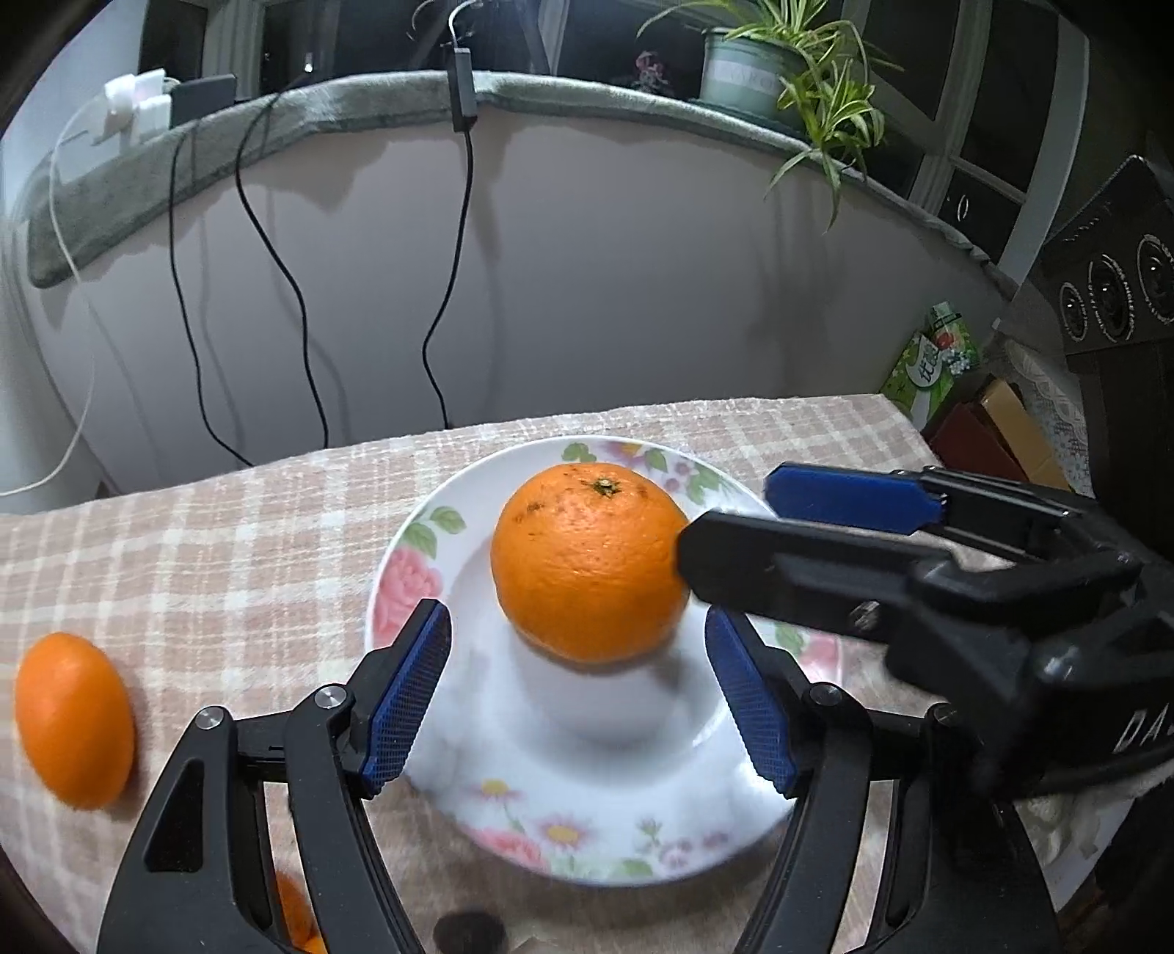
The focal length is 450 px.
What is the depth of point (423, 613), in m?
0.109
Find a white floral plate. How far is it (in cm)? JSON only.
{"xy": [625, 776], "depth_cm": 13.7}
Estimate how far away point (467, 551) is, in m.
0.175
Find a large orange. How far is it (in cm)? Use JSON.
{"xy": [585, 541], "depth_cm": 13.5}
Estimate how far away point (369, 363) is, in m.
0.380
